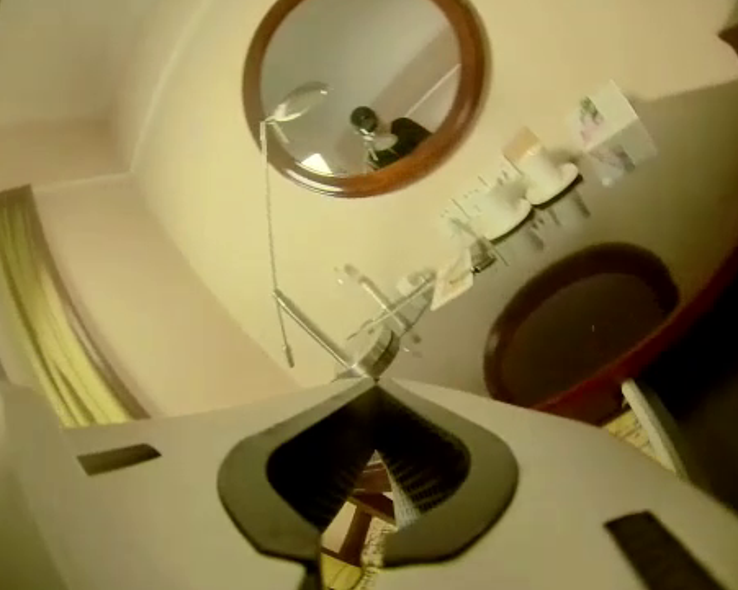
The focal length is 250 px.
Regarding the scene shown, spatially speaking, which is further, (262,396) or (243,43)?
(262,396)

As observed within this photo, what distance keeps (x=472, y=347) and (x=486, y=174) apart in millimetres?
607

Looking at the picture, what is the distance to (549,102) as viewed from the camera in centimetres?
44.6

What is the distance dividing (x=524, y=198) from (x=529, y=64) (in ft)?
1.251

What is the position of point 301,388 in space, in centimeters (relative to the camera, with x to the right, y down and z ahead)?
(-33.9, 48.2, 123.6)

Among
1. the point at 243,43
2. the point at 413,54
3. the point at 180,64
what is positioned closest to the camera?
the point at 413,54

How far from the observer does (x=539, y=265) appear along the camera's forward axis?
2.240 feet

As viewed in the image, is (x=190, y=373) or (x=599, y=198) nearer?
(x=599, y=198)

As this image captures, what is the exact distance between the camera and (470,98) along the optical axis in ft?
1.628

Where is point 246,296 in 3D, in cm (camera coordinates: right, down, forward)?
(-55.9, 1.9, 107.0)

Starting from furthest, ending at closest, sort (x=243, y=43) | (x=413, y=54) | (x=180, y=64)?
1. (x=180, y=64)
2. (x=243, y=43)
3. (x=413, y=54)

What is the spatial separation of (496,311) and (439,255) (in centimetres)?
28.7

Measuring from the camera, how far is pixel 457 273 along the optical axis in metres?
0.594

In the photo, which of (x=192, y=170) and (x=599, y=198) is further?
(x=192, y=170)

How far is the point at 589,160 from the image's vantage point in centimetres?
47.0

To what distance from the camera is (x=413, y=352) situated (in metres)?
0.962

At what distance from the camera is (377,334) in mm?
619

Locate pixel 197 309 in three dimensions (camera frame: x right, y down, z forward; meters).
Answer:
(-0.797, 0.091, 1.031)

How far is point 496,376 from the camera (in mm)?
914

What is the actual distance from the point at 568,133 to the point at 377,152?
0.537m

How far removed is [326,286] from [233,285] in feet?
1.618

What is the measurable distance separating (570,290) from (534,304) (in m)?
0.131

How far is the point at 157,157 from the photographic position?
885mm
